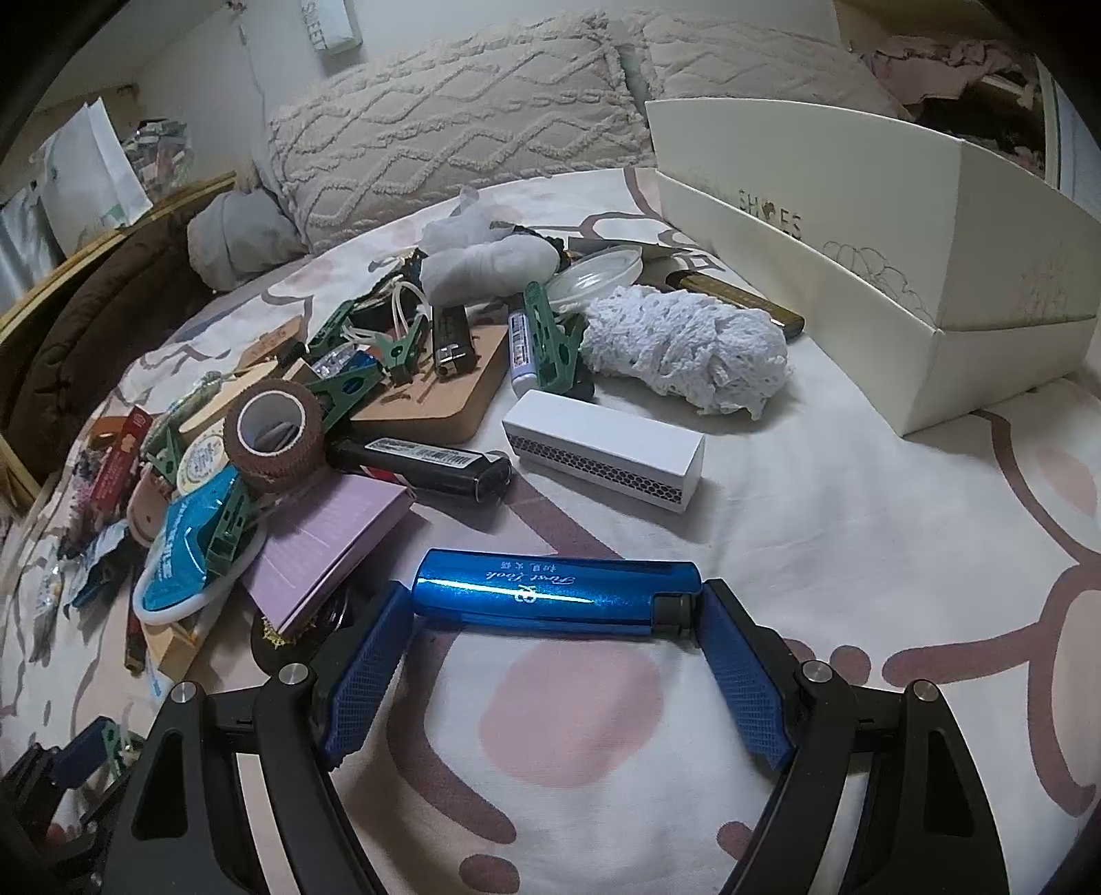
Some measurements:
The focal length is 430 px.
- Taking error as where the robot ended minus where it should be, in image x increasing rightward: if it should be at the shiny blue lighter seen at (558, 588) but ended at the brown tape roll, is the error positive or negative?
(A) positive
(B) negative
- B
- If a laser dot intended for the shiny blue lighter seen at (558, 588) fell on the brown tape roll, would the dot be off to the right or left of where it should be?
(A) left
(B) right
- A
